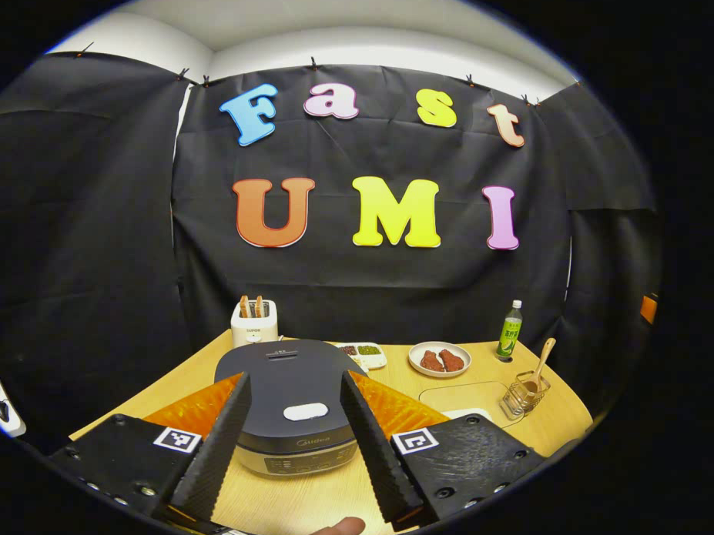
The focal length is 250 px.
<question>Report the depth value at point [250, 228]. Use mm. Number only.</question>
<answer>847</answer>
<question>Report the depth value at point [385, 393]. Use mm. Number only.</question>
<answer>113</answer>
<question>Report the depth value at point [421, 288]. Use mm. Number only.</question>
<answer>943</answer>
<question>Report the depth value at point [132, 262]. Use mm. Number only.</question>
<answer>592</answer>
